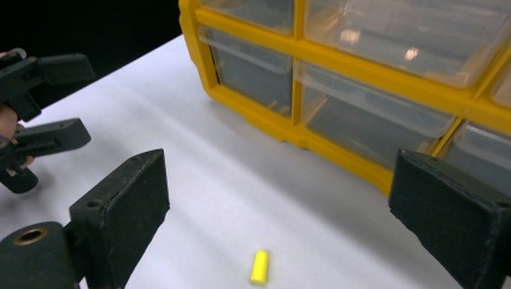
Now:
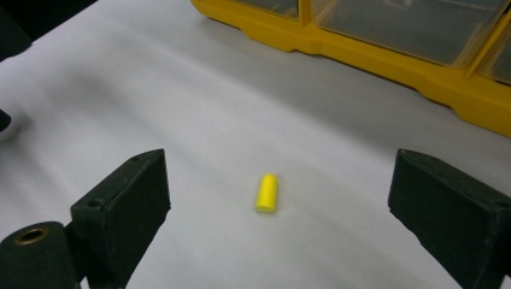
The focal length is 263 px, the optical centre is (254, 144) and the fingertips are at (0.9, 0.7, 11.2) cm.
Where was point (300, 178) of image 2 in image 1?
[287, 255]
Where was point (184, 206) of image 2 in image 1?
[190, 273]
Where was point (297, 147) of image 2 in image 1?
[285, 227]
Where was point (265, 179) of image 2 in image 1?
[259, 255]
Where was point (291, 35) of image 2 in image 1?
[283, 131]
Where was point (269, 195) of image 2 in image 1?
[261, 270]
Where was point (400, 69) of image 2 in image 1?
[367, 172]
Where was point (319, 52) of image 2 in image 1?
[306, 147]
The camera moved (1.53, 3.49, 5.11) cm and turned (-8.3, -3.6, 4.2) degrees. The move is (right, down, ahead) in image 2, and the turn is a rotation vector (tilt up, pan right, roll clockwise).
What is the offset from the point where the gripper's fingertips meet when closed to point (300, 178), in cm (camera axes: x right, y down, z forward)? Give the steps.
In image 1: (287, 255)
Lens distortion: small
Without the rotation = (287, 255) rotated by (8.3, 3.6, -4.2) degrees = (308, 210)
Parallax in y = 210 - 178 = 32 px
Pixels from centre = 210 - 144 = 66 px
Depth = (focal length * move down - pixels from centre * move ahead) / parallax = (263 * 3.49 - 66 * 5.11) / 32 = (917.87 - 337.26) / 32 = 580.61 / 32 = 18.1 cm
Right of the camera = (x - centre x) * depth / focal length = (300 - 254) * 18.1 / 263 = 3.2 cm
Down from the camera = (y - centre y) * depth / focal length = (178 - 144) * 18.1 / 263 = 2.3 cm
From the fingertips = (right, down, depth) - fingertips = (3.2, 2.3, 18.1) - (0.9, 0.7, 11.2) = (2.3, 1.6, 6.9) cm
Between the fingers? no
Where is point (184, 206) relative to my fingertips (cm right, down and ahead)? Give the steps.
In image 1: (190, 273)
Lens distortion: small
Without the rotation = (190, 273) rotated by (8.3, 3.6, -4.2) degrees = (218, 231)
Parallax in x = 218 - 184 = 34 px
Pixels from centre = 218 - 254 = -36 px
Depth = (focal length * move right - pixels from centre * move ahead) / parallax = (263 * 1.53 - (-36) * 5.11) / 34 = (402.39 - (-183.96)) / 34 = 586.35 / 34 = 17.2 cm
Right of the camera = (x - centre x) * depth / focal length = (184 - 254) * 17.2 / 263 = -4.6 cm
Down from the camera = (y - centre y) * depth / focal length = (206 - 144) * 17.2 / 263 = 4.1 cm
From the fingertips = (right, down, depth) - fingertips = (-4.6, 4.1, 17.2) - (0.9, 0.7, 11.2) = (-5.5, 3.4, 6.0) cm
Between the fingers? no
